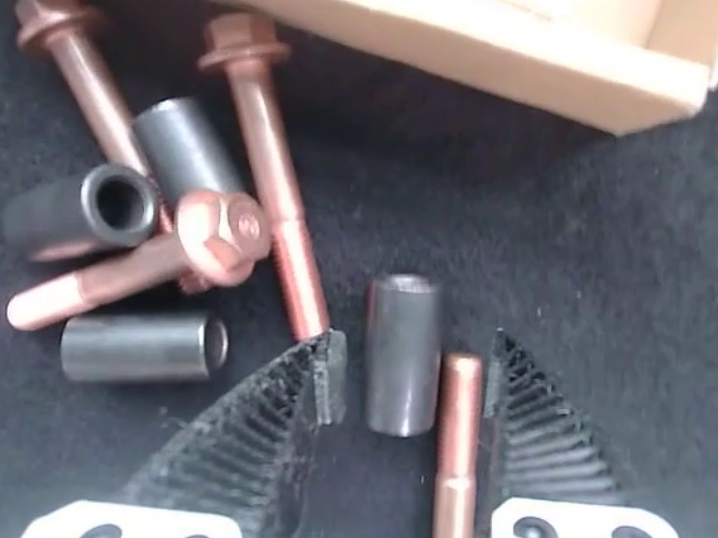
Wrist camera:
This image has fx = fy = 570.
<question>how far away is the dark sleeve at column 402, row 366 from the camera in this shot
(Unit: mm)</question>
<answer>137 millimetres</answer>
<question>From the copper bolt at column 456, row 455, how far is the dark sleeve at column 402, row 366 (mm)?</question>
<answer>28 millimetres</answer>
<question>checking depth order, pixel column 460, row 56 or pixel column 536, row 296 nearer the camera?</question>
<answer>Pixel column 460, row 56</answer>
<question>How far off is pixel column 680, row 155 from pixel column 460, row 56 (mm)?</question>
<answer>62 millimetres</answer>
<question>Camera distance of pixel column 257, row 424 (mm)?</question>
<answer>100 millimetres</answer>
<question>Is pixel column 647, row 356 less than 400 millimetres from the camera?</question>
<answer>Yes</answer>
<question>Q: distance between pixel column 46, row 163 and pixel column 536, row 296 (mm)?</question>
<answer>131 millimetres</answer>
